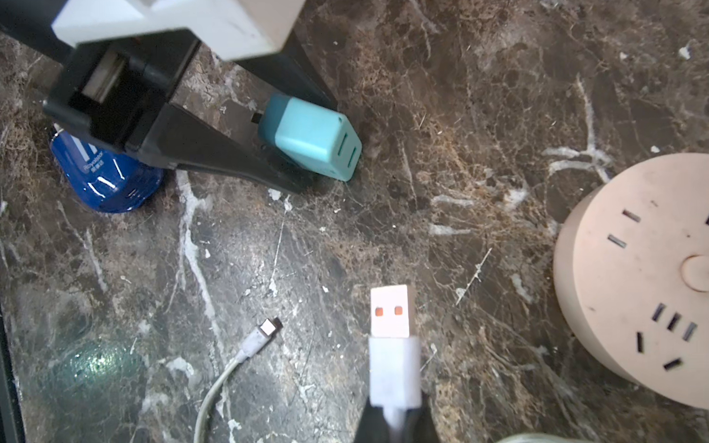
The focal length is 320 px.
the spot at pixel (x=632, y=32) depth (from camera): 17 centimeters
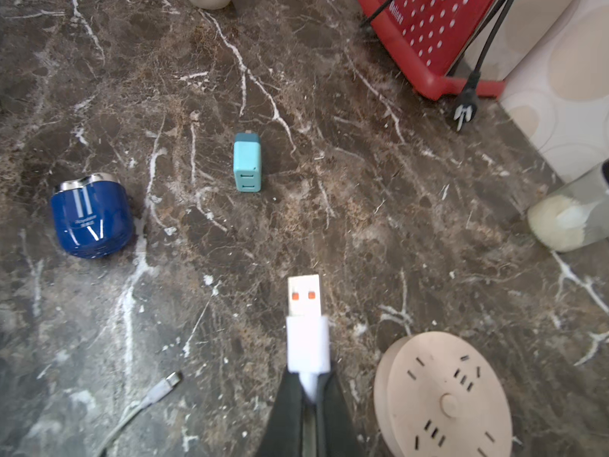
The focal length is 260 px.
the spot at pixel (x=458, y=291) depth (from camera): 27 centimeters
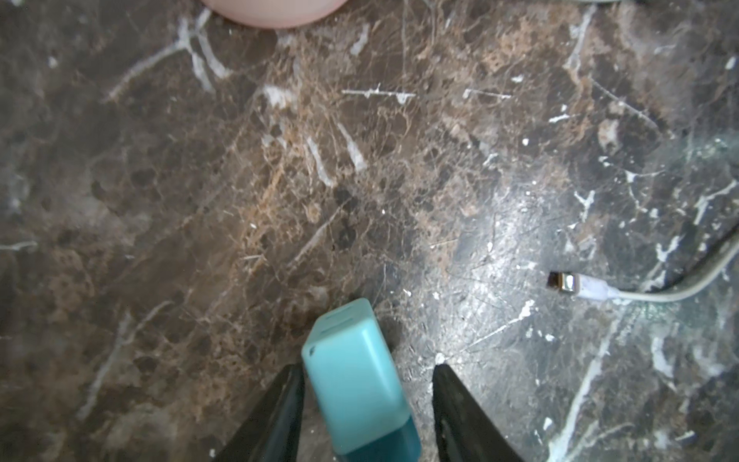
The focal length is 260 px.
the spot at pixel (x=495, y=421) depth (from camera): 12 centimeters
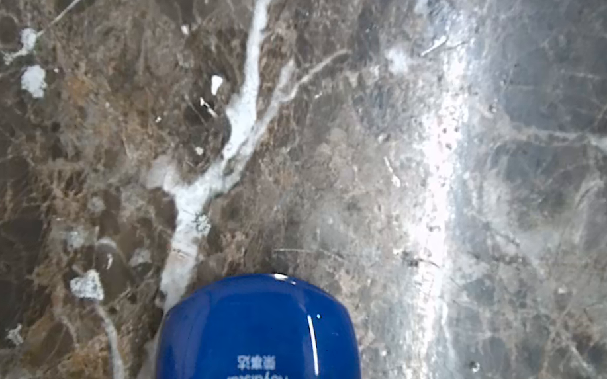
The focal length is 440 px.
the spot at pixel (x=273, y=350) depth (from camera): 11 centimeters
